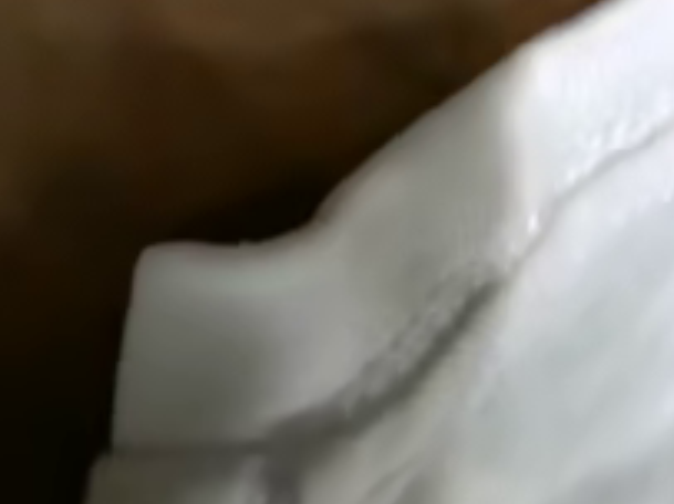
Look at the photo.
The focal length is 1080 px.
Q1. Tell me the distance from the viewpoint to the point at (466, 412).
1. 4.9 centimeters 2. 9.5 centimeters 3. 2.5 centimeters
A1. 2

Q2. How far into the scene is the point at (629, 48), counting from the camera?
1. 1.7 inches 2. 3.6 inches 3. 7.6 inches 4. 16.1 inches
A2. 2

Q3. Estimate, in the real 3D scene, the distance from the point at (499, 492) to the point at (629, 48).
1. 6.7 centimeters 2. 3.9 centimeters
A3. 2

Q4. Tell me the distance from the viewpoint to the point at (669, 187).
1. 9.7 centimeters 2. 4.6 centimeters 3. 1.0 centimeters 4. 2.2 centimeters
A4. 1

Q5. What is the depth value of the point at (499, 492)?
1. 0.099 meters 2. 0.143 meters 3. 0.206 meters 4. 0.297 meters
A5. 1

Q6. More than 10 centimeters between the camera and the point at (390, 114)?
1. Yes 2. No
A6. 2

